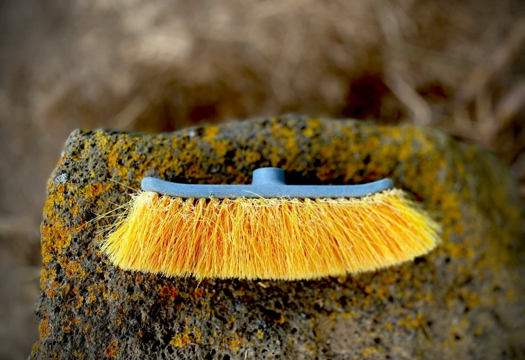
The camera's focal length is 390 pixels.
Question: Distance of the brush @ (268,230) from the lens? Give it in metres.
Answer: about 0.439 m

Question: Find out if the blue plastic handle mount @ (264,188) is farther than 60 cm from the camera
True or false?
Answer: false

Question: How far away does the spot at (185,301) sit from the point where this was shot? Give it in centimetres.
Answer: about 46.1 cm

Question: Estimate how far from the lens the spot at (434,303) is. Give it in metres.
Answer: about 0.504 m

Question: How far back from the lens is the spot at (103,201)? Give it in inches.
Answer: about 18.3 in

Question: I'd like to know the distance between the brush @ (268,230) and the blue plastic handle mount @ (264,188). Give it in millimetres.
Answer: about 47 mm

